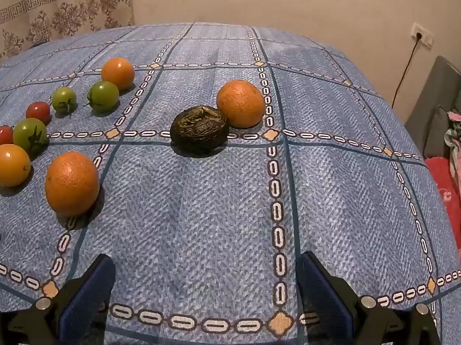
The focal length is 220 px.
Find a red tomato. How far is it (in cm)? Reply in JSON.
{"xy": [39, 109], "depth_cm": 17.0}
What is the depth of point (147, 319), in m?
0.09
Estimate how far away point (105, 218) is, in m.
0.13
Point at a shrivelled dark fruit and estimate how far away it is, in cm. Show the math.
Pixel: (199, 129)
Edges: (170, 129), (229, 129)
Apparent span = 229 - 170 = 59 px
Real span ≈ 4.0 cm
Distance from the camera = focal length * real span / apparent span = 220 * 4.0 / 59 = 14.9 cm
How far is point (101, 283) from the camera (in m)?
0.09
